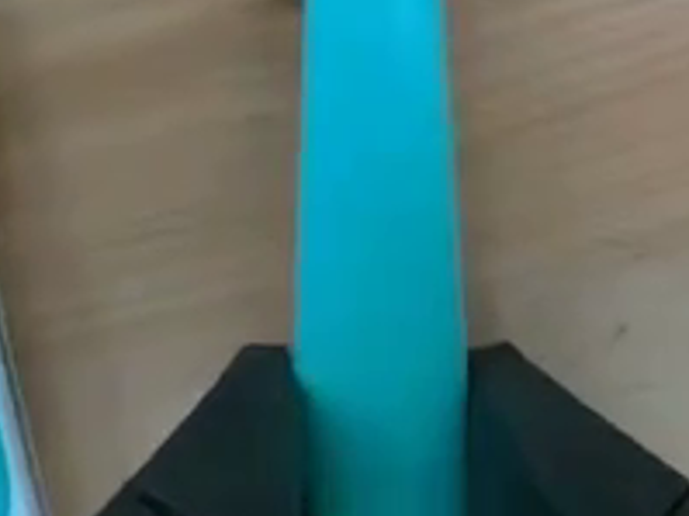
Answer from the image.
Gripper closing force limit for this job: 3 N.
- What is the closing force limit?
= The closing force limit is 3 N.
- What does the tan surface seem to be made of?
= Light wood
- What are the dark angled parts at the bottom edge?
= The gripper's fingers
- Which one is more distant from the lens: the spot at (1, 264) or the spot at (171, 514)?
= spot at (1, 264)
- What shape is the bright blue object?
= It is a long, straight strip.
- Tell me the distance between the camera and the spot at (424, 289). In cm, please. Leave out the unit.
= 9.5
